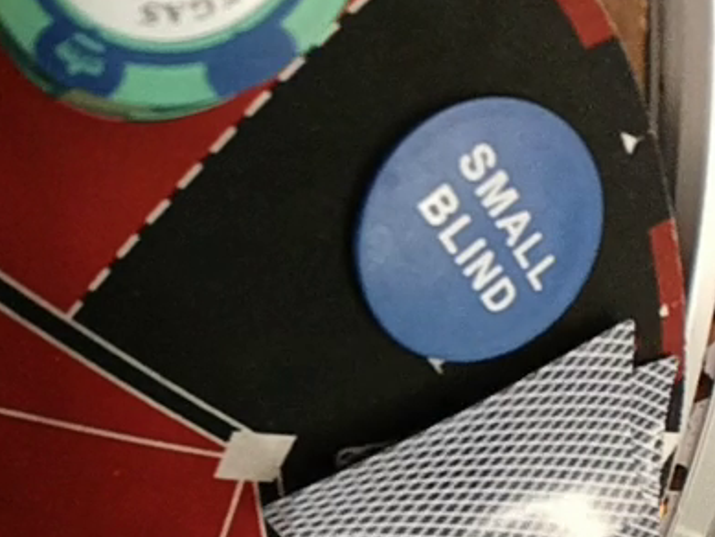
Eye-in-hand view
The picture puts point <317, 203> at a depth of ten centimetres.
In camera coordinates, point <109, 388> has a depth of ten centimetres.
The range from the camera to point <50, 308> is nine centimetres.
In this image, the depth of point <72, 216> is roughly nine centimetres.
The distance of point <109, 388> from point <72, 216> is about three centimetres.
From where the picture was taken, point <568, 116> is about eleven centimetres away.
From the viewpoint of this photo, point <52, 433> is ten centimetres away.
